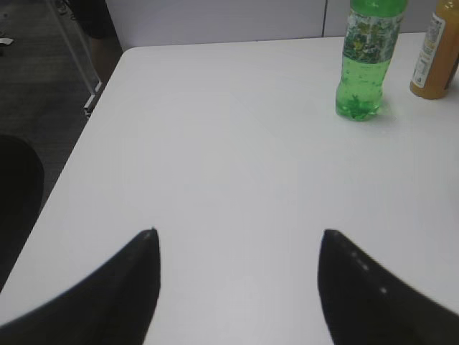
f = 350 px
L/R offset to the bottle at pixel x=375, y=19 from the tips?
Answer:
Roughly 14.4 cm right for the bottle at pixel x=375, y=19.
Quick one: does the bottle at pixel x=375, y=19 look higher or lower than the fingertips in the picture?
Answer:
In the picture, the bottle at pixel x=375, y=19 appears higher than the fingertips.
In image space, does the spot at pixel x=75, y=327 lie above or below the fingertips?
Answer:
The spot at pixel x=75, y=327 appears below the fingertips in the 2D image.
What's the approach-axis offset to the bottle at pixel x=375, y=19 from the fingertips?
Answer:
29.2 cm along the approach axis.
